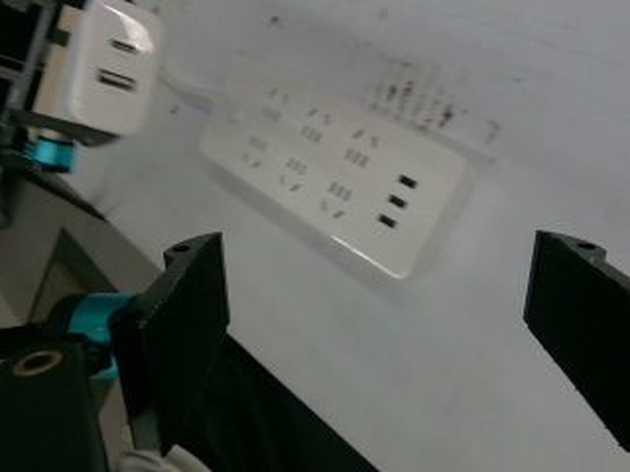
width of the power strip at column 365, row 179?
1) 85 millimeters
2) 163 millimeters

1

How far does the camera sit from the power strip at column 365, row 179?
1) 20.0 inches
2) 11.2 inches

2

